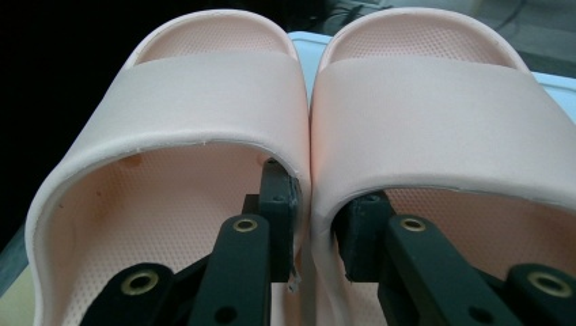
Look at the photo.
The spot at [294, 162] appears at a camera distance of 89 mm.
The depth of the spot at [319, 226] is 87 mm.
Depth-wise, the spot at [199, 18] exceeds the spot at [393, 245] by 105 mm.
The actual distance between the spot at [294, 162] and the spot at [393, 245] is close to 36 mm.
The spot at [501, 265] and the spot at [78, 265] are 152 mm apart.
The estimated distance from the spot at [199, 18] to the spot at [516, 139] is 167 mm.
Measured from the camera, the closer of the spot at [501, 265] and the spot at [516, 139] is the spot at [516, 139].
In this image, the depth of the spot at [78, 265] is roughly 104 mm.
